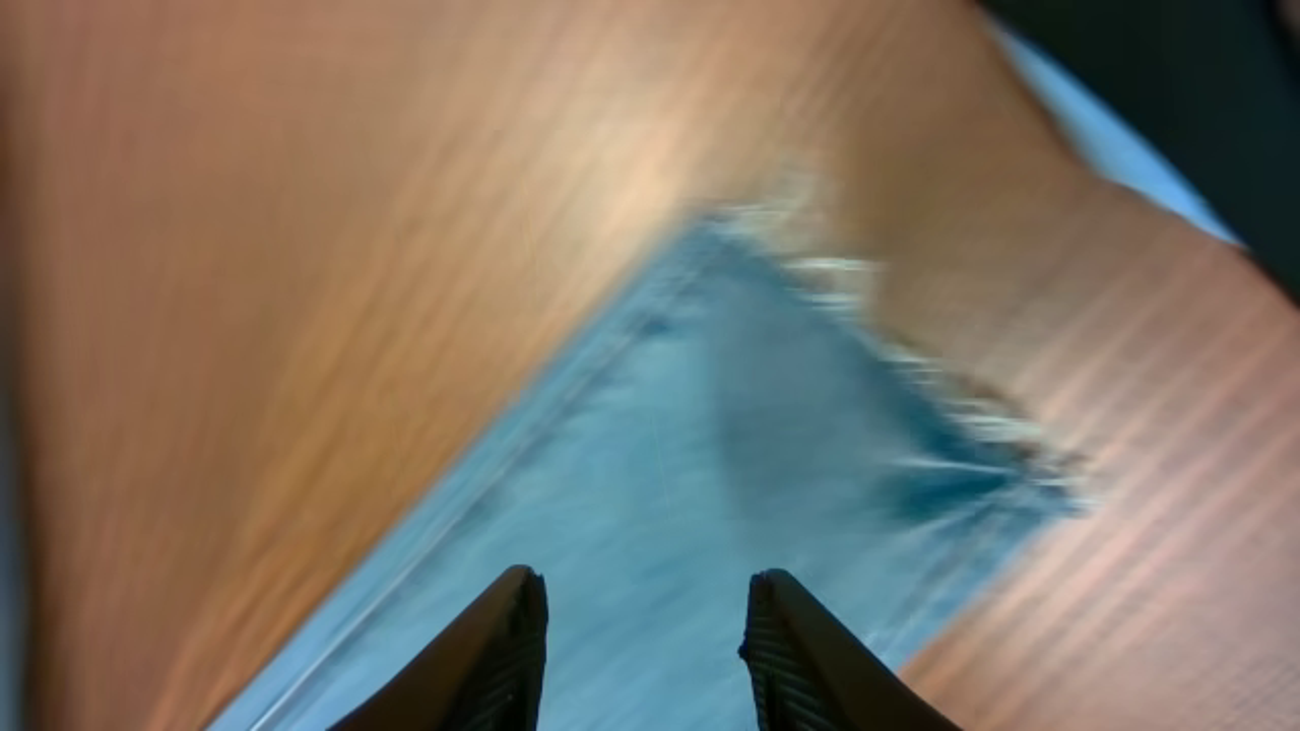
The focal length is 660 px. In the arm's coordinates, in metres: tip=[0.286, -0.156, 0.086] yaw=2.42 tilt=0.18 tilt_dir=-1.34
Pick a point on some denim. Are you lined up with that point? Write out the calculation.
Denim: pixel (720, 447)
Going straight down, the gripper lands at: (697, 379)
Error right in the image ≈ 0.007 m
Error up in the image ≈ -0.020 m
Image right, in the arm's axes = (cos(yaw), sin(yaw)) = (cos(2.42), sin(2.42)) = (-0.751, 0.661)
Image up, in the arm's axes = (-sin(yaw), cos(yaw)) = (-0.661, -0.751)
Move = error right · image right + error up · image up = 0.007 · (-0.751, 0.661) + (-0.020) · (-0.661, -0.751) = (0.008, 0.020) m
Goal = tip + move = (0.286, -0.156) + (0.008, 0.020) = (0.294, -0.136) m
Distance to move = √(0.008² + 0.020²) = 0.022 m
Lined up (within 0.02 m)? 0.022 ≥ 0.02, so no
